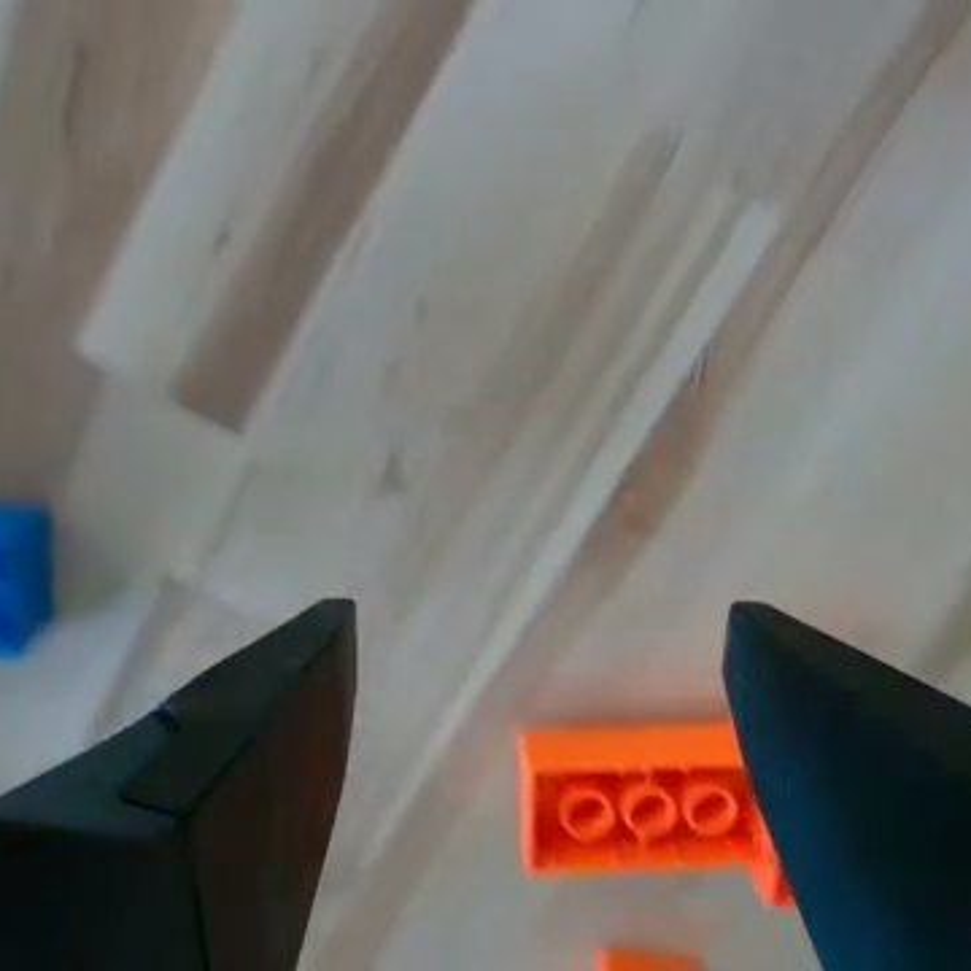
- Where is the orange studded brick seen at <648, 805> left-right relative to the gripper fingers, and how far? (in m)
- right: 0.036 m
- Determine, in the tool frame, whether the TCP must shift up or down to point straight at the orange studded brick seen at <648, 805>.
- down
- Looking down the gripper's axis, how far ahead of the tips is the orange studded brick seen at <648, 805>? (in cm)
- 9.7 cm
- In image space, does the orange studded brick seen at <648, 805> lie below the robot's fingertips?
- yes
